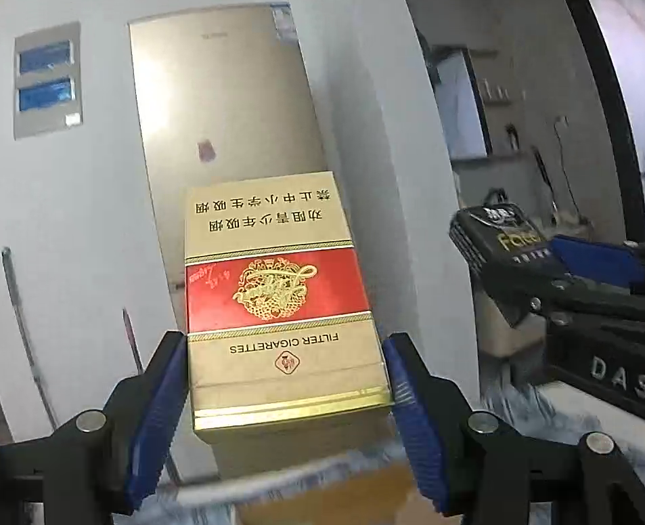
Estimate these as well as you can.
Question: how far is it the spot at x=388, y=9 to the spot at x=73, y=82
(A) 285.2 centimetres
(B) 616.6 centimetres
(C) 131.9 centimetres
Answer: (C)

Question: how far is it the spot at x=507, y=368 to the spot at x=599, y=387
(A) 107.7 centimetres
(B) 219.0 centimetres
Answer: (B)

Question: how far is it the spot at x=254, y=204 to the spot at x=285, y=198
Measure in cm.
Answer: 1.1 centimetres

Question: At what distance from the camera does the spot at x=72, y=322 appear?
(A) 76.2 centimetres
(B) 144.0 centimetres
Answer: (B)

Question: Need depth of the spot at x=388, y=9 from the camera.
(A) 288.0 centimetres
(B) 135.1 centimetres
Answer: (B)

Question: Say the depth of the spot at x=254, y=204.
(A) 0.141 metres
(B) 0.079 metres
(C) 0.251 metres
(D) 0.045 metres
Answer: (A)

